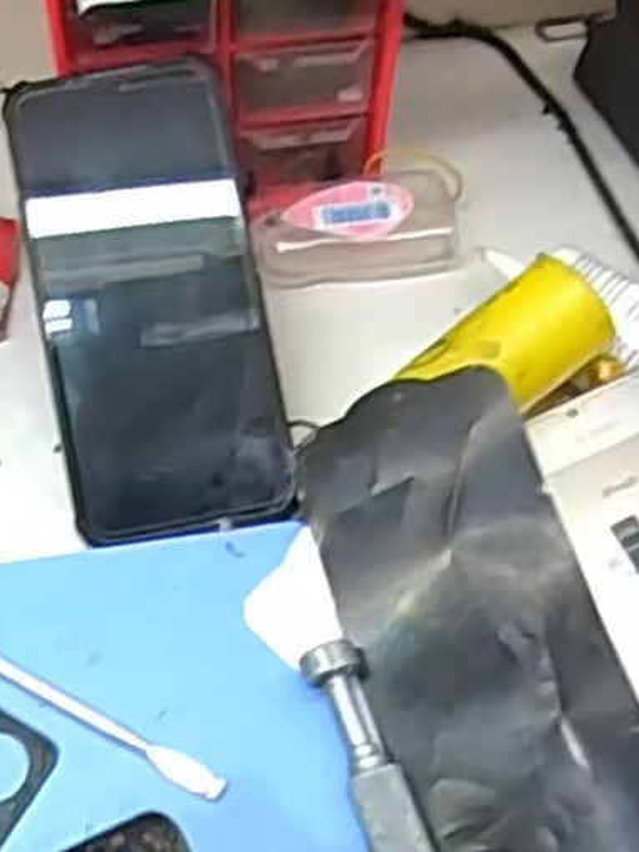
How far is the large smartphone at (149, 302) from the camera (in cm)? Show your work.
Edge pixels: (111, 68), (196, 531)
Real span across the view ≈ 16.4 cm
Span in the image = √((196 - 111)² + (531 - 68)²) = 471 px
Focal length ≈ 1190 px
Distance from the camera = focal length · real span / span in the image = 1190 · 16.4 / 471 = 41.4 cm
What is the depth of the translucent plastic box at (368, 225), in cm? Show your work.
Edge pixels: (253, 243), (455, 212)
Real span across the view ≈ 8.1 cm
Span in the image = √((455 - 253)² + (243 - 212)²) = 204 px
Distance from the camera = focal length · real span / span in the image = 1190 · 8.1 / 204 = 47.2 cm
